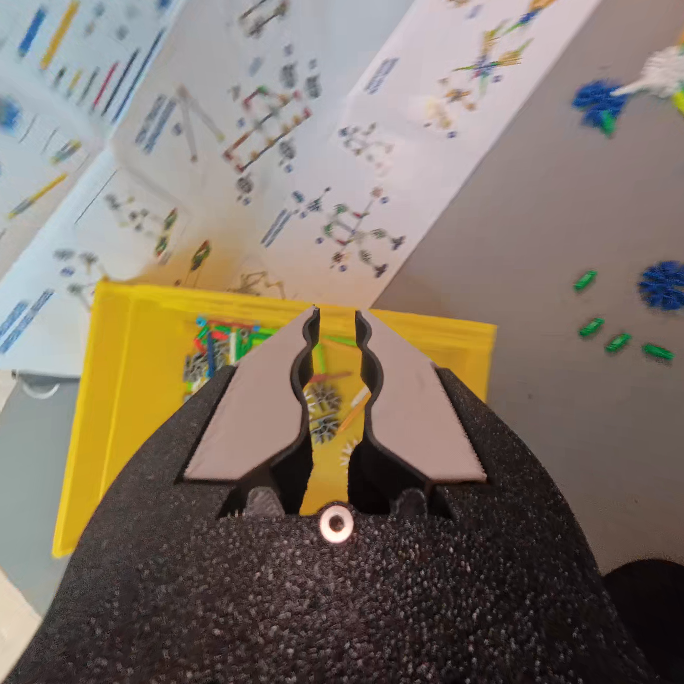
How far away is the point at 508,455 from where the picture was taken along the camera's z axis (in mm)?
68

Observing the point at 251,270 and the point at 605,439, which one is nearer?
the point at 605,439

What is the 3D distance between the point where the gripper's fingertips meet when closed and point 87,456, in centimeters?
23.4

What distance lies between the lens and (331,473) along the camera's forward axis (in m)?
0.27

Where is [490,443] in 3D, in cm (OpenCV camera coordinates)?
(3.7, 2.5, 7.2)

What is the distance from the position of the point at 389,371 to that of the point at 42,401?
0.47 metres

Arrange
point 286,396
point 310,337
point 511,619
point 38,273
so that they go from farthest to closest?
point 38,273 > point 310,337 > point 286,396 > point 511,619

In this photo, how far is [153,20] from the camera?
162mm

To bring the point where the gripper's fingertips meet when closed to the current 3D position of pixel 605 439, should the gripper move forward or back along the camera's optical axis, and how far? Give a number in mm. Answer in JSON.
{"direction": "forward", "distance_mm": 79}

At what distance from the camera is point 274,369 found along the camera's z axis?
0.312 ft

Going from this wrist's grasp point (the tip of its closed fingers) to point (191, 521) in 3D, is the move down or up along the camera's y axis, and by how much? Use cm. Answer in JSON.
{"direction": "down", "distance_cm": 4.9}

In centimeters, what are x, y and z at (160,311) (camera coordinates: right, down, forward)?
(-16.9, -2.8, 26.7)

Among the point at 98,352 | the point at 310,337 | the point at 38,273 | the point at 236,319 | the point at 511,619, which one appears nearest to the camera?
the point at 511,619

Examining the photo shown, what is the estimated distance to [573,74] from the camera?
24.9 cm

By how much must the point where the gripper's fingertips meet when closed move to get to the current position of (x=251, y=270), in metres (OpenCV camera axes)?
(-0.096, -0.061, 0.152)

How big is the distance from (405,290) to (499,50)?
0.769ft

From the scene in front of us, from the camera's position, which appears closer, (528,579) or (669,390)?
(528,579)

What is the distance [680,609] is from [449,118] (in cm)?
42.6

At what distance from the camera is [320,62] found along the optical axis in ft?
0.85

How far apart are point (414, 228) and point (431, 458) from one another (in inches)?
9.81

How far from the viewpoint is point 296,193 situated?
29.8 centimetres

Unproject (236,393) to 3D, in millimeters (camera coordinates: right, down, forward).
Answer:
(-32, 15, 86)

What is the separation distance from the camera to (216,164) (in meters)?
0.24

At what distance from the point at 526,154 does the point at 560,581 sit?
0.32 m

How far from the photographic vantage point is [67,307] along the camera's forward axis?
216mm

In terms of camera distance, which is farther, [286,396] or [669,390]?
[669,390]

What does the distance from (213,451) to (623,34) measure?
0.43m
